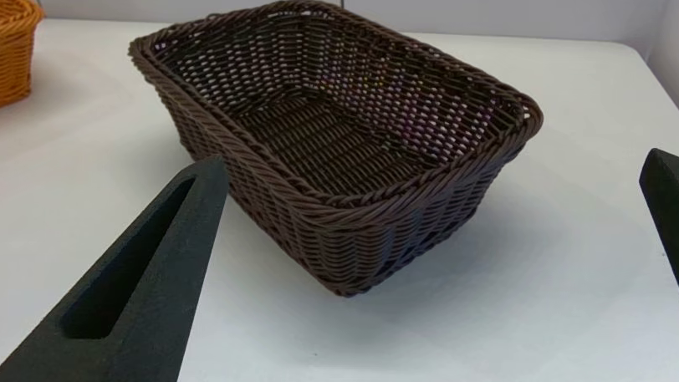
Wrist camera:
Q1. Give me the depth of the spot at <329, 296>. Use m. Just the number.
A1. 0.390

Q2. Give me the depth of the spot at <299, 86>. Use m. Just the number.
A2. 0.590

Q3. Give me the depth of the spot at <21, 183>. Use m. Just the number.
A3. 0.514

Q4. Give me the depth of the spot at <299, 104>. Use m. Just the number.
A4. 0.572

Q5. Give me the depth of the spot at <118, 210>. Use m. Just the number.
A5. 0.476

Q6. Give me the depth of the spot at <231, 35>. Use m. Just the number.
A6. 0.532

